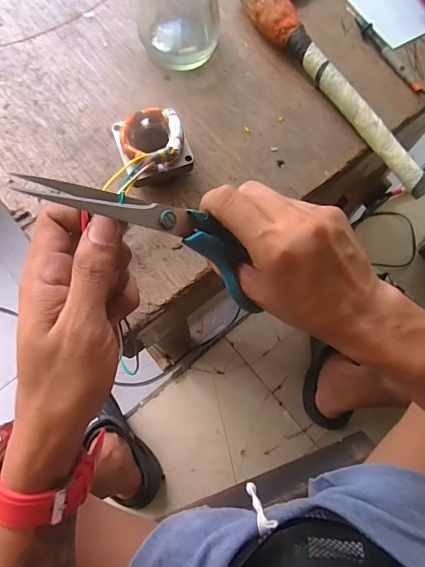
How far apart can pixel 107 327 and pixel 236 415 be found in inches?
24.87

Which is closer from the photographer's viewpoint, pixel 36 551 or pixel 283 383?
pixel 36 551

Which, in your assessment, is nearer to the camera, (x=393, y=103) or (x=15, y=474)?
(x=15, y=474)

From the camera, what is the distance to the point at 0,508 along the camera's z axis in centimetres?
22.1

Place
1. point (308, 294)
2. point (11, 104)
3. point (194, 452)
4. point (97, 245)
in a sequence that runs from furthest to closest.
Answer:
point (194, 452), point (11, 104), point (308, 294), point (97, 245)

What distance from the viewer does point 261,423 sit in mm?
787

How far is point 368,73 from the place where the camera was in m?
0.415

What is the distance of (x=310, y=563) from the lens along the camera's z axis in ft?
1.108

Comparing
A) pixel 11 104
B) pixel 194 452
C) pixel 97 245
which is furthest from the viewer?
pixel 194 452

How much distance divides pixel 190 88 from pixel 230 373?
1.846ft

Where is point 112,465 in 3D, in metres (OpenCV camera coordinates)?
(-0.158, 0.288, 0.630)

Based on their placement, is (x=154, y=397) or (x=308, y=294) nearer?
(x=308, y=294)

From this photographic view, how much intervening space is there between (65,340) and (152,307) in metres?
0.143

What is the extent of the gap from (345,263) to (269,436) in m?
0.617

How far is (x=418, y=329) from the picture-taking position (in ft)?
0.874

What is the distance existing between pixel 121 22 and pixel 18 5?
11.1cm

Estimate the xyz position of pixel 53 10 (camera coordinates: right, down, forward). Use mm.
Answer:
(-171, -294, 422)

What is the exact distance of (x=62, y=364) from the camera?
20.1cm

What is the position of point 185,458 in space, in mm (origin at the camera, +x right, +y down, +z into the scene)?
(-52, 336, 766)

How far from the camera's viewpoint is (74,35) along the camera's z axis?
0.413 meters

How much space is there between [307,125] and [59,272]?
29.4 centimetres

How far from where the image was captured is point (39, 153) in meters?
0.375

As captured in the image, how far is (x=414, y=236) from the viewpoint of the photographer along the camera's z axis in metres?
0.904
